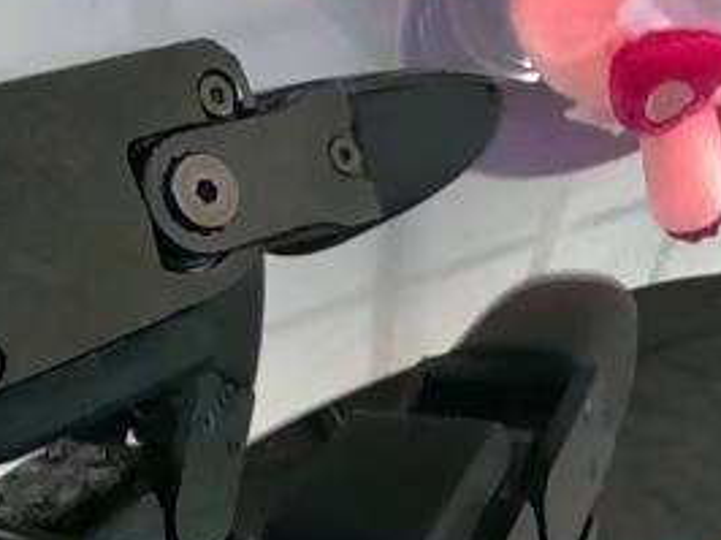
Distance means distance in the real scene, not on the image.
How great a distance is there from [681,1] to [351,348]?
293 mm

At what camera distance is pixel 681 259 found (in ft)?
2.040

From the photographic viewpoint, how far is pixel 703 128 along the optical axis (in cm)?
30.2

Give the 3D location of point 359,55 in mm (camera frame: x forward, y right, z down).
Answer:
(383, 0, -73)

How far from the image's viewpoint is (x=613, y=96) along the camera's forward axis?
0.291 m

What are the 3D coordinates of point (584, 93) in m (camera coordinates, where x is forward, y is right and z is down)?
(0.314, 0.065, -0.050)

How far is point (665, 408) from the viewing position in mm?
966

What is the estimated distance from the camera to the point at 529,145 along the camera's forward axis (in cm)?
43.8

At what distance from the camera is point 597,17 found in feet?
0.961

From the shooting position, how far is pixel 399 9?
0.370 meters

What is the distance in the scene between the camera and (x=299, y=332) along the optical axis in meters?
0.508

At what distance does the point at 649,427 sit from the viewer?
3.123 ft

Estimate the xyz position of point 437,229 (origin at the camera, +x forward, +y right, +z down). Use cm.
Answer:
(48.8, 3.5, -1.8)
